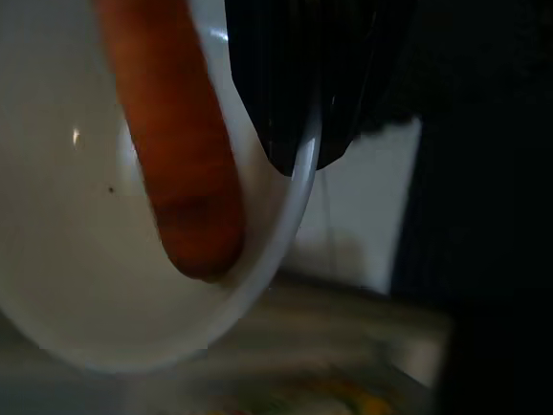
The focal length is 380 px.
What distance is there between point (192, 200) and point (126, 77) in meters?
0.041

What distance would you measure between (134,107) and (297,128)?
5.6 cm

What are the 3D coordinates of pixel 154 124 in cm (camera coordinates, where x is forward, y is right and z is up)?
(10.9, -3.5, 2.4)

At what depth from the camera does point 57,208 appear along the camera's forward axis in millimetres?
157

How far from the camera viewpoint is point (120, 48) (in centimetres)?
11.1

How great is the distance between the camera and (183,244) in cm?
10.9

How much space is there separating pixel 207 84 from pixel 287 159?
4.8 cm

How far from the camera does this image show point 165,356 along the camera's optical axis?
103 millimetres

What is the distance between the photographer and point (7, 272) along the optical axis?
0.434 feet

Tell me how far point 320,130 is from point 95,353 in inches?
3.68

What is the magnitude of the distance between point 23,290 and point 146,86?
3.33 inches

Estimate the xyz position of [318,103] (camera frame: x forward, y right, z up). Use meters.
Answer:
(0.079, 0.009, 0.021)

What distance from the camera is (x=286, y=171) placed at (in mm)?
90

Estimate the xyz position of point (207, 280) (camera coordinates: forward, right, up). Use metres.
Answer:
(0.117, -0.022, -0.023)

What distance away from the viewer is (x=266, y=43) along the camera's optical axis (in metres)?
0.066

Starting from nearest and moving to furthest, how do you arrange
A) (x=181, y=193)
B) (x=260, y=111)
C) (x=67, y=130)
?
(x=260, y=111)
(x=181, y=193)
(x=67, y=130)

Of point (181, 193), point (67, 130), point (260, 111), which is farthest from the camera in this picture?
point (67, 130)

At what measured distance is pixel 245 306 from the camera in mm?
95

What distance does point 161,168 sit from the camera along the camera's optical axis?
0.356 feet

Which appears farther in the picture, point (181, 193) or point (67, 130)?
point (67, 130)

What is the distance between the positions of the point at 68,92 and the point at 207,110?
0.271 ft

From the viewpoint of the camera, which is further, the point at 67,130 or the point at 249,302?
the point at 67,130

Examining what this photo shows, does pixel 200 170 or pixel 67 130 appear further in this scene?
pixel 67 130
